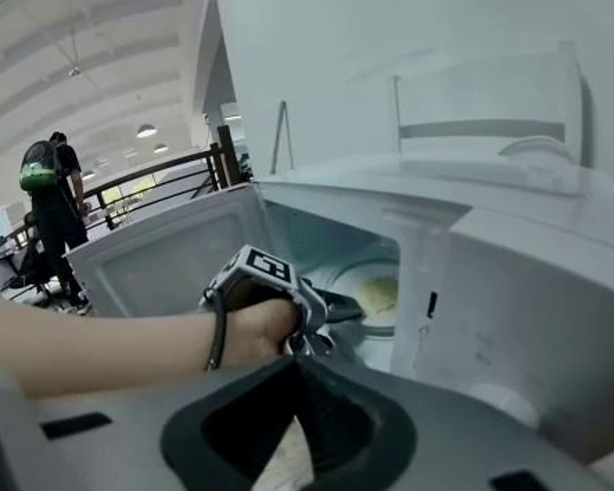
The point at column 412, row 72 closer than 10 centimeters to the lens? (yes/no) no
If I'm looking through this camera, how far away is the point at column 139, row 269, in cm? about 29.0 centimeters
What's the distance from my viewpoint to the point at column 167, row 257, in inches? about 12.2 inches
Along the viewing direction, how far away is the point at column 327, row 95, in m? about 0.567 meters
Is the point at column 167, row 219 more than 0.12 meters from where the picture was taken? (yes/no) yes
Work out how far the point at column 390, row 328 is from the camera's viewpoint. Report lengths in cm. about 27.2 centimeters
